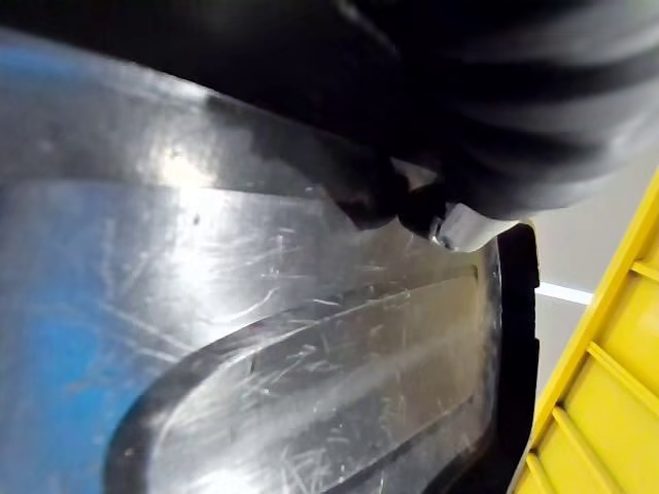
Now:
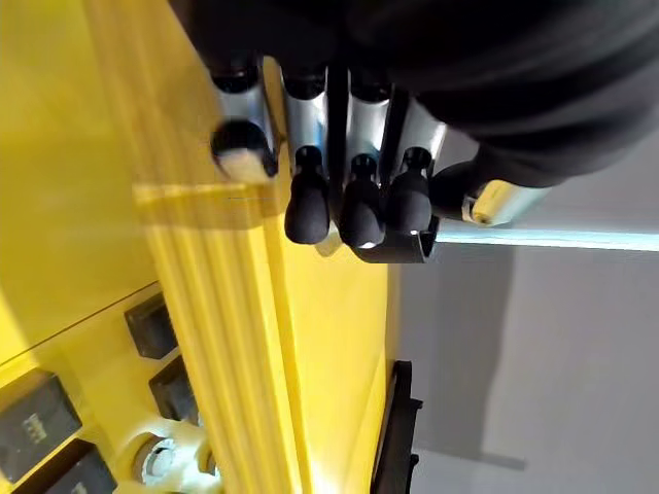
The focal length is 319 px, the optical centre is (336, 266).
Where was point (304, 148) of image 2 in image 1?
moved
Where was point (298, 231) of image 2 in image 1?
moved
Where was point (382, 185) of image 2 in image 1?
moved
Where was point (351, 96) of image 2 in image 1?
moved
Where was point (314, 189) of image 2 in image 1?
moved
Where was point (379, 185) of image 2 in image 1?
moved
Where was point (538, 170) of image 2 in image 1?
on the gripper
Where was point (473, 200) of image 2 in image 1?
on the gripper
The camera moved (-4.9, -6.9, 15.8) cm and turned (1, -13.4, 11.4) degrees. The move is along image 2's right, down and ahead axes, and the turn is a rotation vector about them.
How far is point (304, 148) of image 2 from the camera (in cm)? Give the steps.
Same point in image 1: it moved, so can't triangulate
Depth by eye: about 10.4 cm
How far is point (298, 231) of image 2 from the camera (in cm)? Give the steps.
Same point in image 1: it moved, so can't triangulate
Depth by eye: about 10.1 cm
